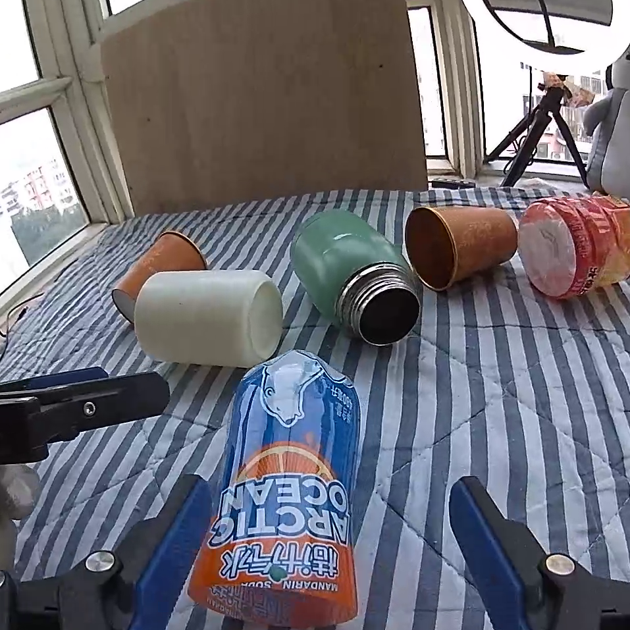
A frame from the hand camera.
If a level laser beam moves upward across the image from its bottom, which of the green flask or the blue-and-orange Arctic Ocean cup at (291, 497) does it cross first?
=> the blue-and-orange Arctic Ocean cup
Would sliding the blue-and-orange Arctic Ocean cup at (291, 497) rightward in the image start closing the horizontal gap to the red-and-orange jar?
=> yes
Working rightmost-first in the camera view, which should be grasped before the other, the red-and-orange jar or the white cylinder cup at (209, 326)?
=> the red-and-orange jar
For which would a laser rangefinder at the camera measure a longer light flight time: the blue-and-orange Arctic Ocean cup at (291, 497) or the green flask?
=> the green flask
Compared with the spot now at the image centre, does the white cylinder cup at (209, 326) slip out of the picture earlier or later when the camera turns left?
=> later
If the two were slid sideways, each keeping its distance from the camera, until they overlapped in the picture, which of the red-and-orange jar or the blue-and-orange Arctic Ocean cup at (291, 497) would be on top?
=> the blue-and-orange Arctic Ocean cup
